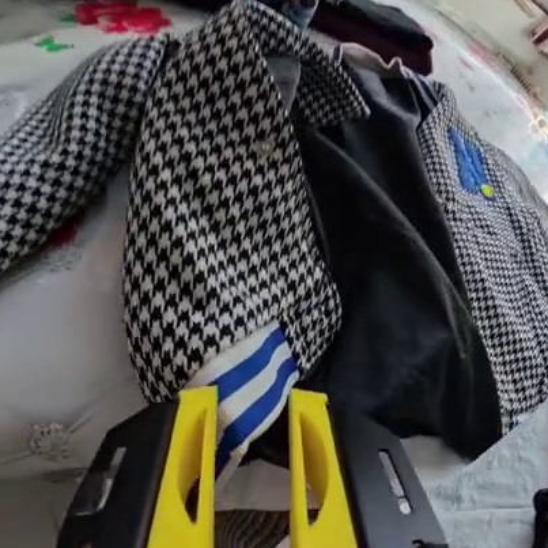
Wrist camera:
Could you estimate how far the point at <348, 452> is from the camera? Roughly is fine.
approx. 9 centimetres
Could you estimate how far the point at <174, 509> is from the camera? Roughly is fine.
approx. 7 centimetres
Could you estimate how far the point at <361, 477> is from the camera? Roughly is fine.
approx. 8 centimetres
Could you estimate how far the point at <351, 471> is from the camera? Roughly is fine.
approx. 8 centimetres
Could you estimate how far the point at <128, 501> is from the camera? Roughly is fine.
approx. 7 centimetres
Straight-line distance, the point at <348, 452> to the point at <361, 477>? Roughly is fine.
approx. 1 centimetre
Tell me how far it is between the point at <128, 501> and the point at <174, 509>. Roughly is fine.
approx. 1 centimetre
